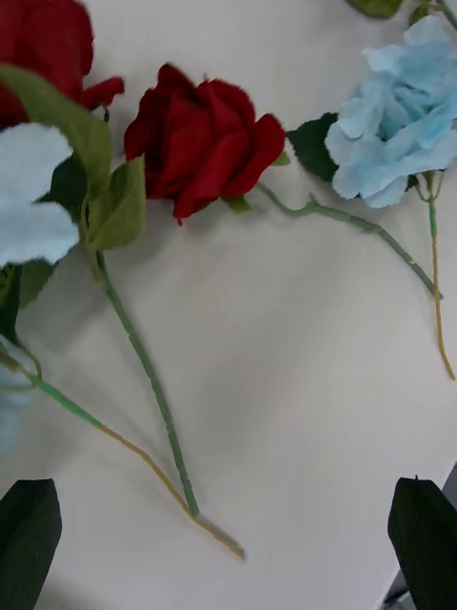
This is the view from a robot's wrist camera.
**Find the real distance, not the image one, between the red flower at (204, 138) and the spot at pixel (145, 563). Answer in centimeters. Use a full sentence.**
The distance of the red flower at (204, 138) from the spot at pixel (145, 563) is about 26.5 cm.

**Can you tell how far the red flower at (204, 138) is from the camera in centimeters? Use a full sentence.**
The red flower at (204, 138) appears at a camera distance of 18.9 cm.

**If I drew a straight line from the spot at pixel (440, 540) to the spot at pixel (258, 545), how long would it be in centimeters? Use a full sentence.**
The distance separating the spot at pixel (440, 540) and the spot at pixel (258, 545) is roughly 23.3 cm.

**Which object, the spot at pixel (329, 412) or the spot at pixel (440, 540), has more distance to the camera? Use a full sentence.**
For the spot at pixel (329, 412) versus the spot at pixel (440, 540), the deeper object is the spot at pixel (329, 412).

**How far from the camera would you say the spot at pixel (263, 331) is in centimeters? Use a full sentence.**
Seen from the camera, the spot at pixel (263, 331) lies at a depth of 27.7 cm.

